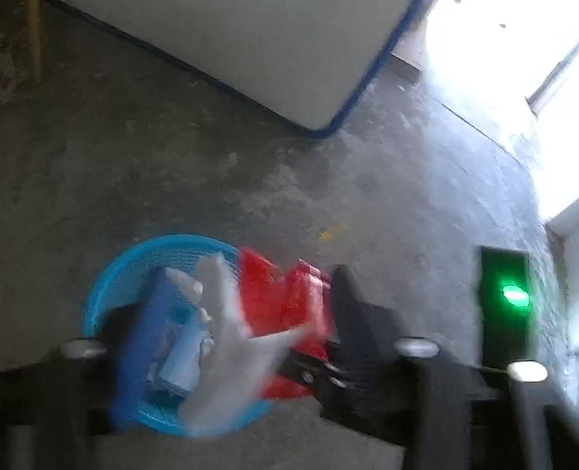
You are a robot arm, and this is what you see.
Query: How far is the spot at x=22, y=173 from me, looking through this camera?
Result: 0.640 metres or so.
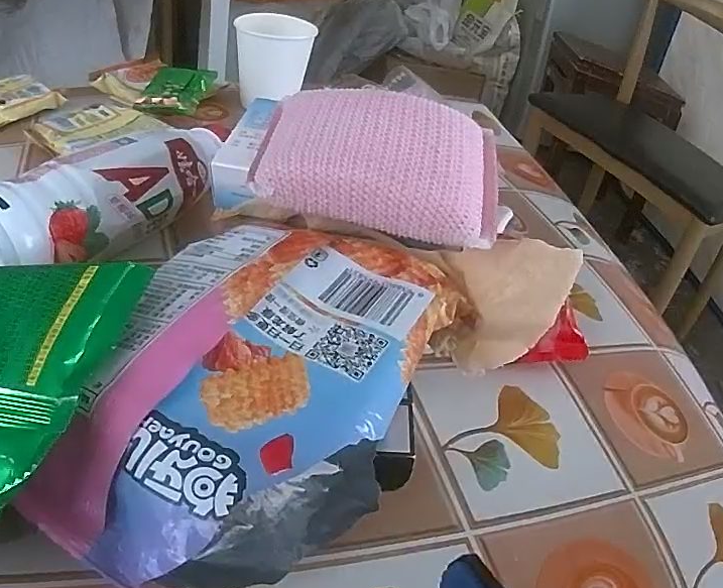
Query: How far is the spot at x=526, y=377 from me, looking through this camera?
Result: 0.330 metres or so.
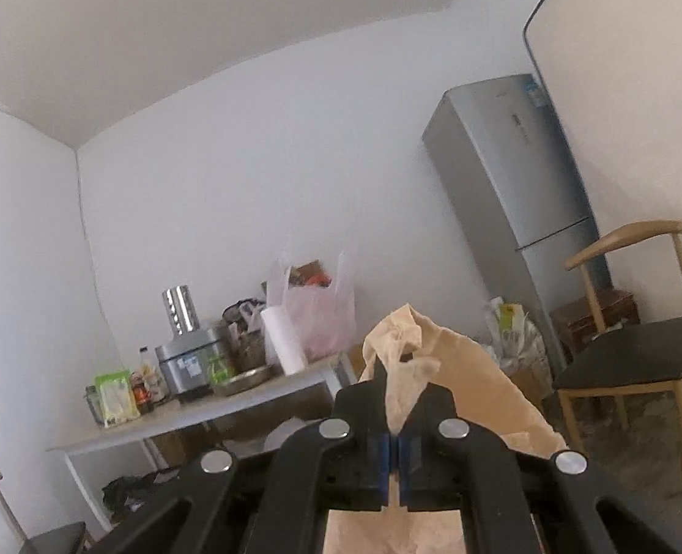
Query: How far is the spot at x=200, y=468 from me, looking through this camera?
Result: 0.070 metres or so.
